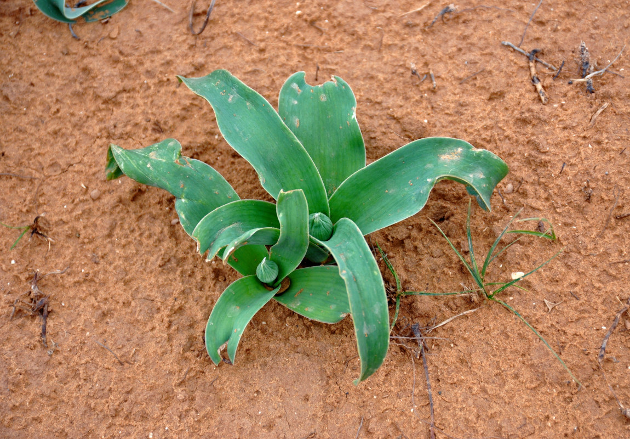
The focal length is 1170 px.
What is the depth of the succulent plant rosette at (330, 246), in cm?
80.0
